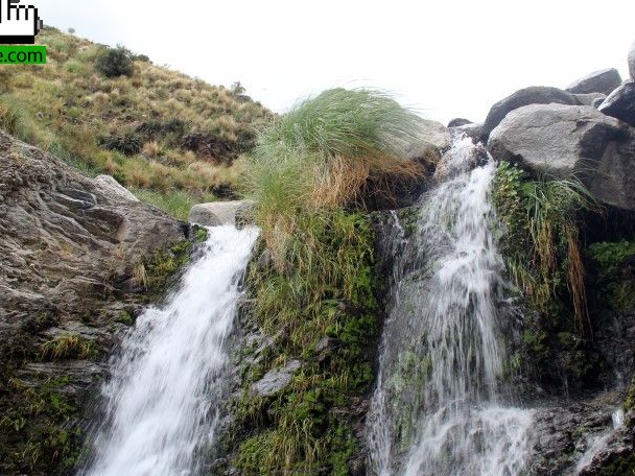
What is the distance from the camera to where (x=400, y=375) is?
4.62 meters

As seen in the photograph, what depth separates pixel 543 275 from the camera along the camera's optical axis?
472 centimetres

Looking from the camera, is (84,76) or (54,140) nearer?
(54,140)

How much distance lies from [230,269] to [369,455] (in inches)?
119

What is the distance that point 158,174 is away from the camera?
12.9 m

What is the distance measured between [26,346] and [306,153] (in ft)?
11.6

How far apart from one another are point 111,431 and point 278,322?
178cm

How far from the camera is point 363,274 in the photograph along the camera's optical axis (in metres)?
5.39

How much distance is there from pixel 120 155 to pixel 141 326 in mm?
8257

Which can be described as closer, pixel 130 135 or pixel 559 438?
pixel 559 438

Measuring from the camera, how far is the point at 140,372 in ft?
18.1

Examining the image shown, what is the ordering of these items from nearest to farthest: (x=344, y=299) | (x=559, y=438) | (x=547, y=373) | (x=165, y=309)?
(x=559, y=438)
(x=547, y=373)
(x=344, y=299)
(x=165, y=309)

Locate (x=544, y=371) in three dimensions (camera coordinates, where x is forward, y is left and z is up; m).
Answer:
(4.35, -1.85, -1.08)

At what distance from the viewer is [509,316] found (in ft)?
15.2

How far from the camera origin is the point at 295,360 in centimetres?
488

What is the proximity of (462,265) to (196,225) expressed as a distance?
154 inches

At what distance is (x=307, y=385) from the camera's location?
4.61 meters

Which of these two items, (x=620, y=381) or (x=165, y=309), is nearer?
(x=620, y=381)

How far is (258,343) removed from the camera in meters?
5.27

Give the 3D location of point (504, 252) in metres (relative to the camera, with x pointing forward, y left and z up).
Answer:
(5.01, -1.74, -0.13)

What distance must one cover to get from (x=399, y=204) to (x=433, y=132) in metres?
1.66

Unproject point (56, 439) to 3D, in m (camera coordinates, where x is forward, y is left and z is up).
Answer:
(4.90, 2.26, -1.76)

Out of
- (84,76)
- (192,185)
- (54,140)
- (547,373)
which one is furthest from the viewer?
(84,76)
